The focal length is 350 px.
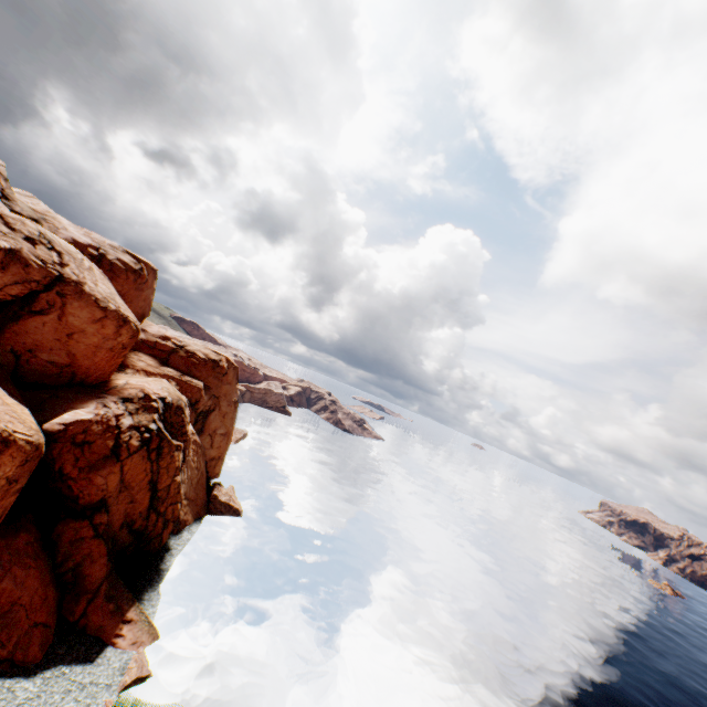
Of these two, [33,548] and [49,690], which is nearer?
[49,690]

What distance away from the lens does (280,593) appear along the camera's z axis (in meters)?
38.4

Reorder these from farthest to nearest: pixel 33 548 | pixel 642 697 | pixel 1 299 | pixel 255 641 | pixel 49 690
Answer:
pixel 642 697 → pixel 255 641 → pixel 1 299 → pixel 33 548 → pixel 49 690

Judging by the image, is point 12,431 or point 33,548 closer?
point 12,431

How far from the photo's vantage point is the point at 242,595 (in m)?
36.0

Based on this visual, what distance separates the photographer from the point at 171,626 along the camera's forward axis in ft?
96.6

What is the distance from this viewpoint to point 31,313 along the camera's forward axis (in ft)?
97.2

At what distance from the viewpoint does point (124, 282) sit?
40219 mm

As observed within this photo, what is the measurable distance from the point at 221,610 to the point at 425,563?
3756 cm

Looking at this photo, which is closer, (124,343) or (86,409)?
(86,409)

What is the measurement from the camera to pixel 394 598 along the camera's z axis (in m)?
46.2

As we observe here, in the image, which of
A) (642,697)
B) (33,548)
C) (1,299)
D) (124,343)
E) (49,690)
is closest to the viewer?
(49,690)

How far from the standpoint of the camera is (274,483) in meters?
66.8

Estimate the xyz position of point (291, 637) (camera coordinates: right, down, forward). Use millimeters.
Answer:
(-5876, 26781, 33281)

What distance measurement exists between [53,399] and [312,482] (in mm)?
53655

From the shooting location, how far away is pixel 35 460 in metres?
23.7

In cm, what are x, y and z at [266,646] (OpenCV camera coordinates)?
(-767, 2595, 3128)

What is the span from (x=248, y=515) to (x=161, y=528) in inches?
662

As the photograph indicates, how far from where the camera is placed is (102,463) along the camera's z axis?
2905cm

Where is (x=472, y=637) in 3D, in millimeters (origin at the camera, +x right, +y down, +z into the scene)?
(14928, 35758, 44438)

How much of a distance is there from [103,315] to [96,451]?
42.1ft

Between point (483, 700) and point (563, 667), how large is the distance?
1929 centimetres

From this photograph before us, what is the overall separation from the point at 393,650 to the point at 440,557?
30.1 metres
